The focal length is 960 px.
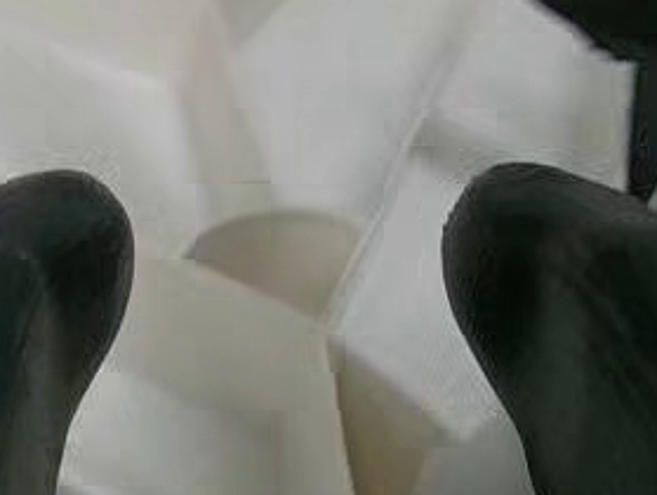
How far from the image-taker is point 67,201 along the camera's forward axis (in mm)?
90

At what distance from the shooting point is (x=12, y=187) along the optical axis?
9.2 centimetres

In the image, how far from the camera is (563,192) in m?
0.090

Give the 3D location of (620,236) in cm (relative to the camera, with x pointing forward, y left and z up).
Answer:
(8.0, -2.3, 0.1)

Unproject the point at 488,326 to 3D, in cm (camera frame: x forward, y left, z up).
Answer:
(9.5, -1.5, -0.7)

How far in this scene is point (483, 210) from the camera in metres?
0.096

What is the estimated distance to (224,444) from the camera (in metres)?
0.141

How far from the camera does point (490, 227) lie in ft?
0.308

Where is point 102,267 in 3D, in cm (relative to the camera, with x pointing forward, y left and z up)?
(9.2, 2.2, -0.2)

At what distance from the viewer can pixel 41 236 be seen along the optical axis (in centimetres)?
7.9

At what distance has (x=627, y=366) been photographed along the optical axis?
0.073 metres

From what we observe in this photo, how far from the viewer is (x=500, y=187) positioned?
97mm
